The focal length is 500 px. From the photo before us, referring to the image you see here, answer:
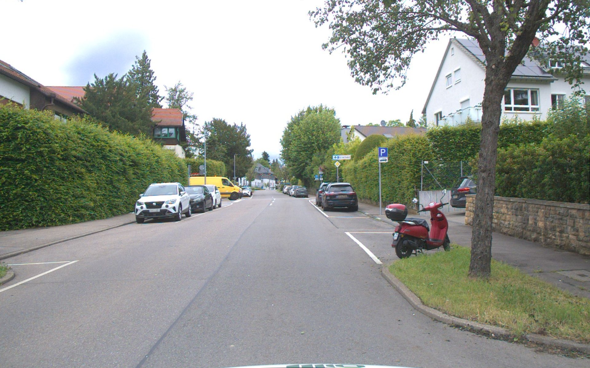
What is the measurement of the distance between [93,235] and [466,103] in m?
32.2

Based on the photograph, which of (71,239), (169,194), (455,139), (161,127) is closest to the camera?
(71,239)

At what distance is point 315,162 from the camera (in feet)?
253

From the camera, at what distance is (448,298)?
6.28 m

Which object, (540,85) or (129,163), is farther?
(540,85)

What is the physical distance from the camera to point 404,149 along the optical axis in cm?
2336

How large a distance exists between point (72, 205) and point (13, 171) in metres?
2.40

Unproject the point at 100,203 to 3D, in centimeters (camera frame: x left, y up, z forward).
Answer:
(852, -91, 2120)

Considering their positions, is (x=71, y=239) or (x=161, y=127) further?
(x=161, y=127)

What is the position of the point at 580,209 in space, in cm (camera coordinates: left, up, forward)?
(-552, -54, 976)

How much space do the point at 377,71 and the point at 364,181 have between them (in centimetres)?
2590

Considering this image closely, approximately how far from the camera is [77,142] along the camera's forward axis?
20.2m

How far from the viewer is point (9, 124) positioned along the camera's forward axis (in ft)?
57.9

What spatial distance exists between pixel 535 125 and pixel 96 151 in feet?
64.8

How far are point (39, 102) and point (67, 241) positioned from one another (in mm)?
20396

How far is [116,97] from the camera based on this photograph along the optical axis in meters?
54.5

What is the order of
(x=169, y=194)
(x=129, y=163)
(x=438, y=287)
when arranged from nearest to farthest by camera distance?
1. (x=438, y=287)
2. (x=169, y=194)
3. (x=129, y=163)

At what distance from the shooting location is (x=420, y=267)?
8.51 metres

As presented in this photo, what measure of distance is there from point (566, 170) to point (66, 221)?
16725mm

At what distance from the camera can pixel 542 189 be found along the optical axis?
1144 cm

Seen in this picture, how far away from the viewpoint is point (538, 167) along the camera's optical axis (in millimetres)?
11466

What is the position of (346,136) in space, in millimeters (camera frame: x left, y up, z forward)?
(-7497, 6824, 79775)
